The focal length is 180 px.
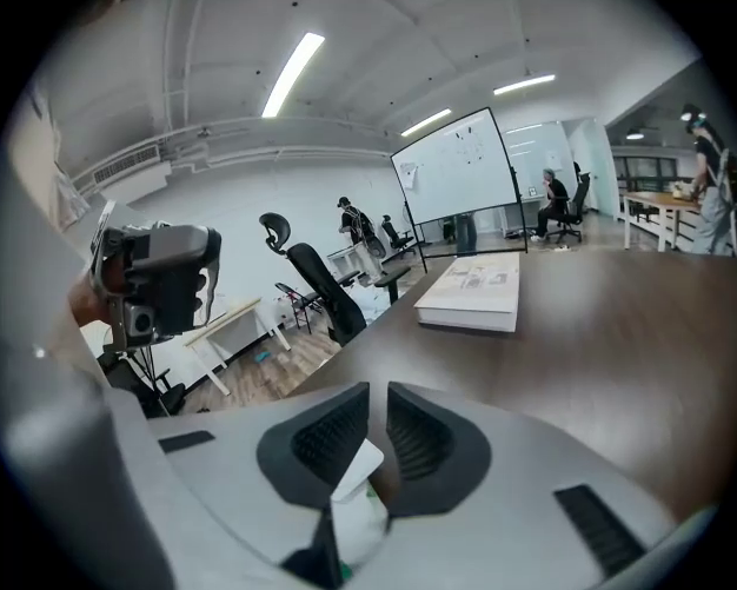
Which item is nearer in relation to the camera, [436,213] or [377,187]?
[436,213]

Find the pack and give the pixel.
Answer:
[353, 466]

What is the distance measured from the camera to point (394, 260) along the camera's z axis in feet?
14.747

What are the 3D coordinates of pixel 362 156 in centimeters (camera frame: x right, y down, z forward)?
(-18.6, -339.6, 370.8)

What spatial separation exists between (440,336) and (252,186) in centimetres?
361.9

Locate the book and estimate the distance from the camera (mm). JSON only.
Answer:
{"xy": [477, 292], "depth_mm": 285}

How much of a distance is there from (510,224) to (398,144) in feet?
12.463

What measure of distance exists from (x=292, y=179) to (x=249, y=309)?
2.639 m

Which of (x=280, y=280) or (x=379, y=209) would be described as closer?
(x=280, y=280)

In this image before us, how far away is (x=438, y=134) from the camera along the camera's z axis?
131.7 cm

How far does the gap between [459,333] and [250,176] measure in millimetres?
3753

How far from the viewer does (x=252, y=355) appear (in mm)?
2332

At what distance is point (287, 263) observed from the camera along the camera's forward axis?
296.5 cm

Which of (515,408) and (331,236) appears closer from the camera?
(515,408)

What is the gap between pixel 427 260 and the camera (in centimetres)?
342.9

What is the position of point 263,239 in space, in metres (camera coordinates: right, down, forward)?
(-1.765, -0.924, 2.680)

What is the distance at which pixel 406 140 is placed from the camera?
4.052m

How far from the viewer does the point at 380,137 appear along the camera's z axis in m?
4.001

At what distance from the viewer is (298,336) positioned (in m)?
2.398
